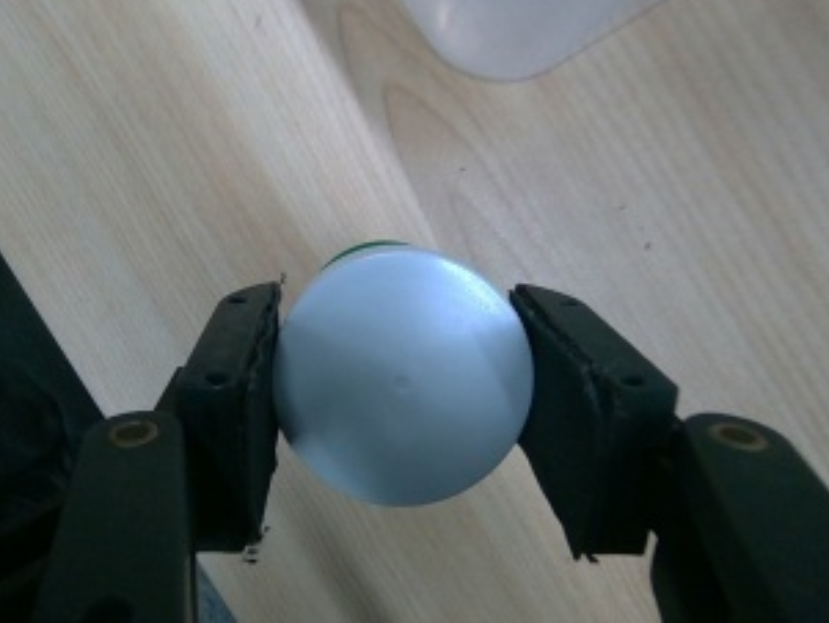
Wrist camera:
In this photo, of the worktop @ [725, 169] and the white-capped jar @ [400, 376], the one closer to the camera is the white-capped jar.
The straight-line distance between the worktop @ [725, 169] and the white-capped jar @ [400, 376] is 15.2 cm.
The white-capped jar @ [400, 376] measures 3.9 cm across.
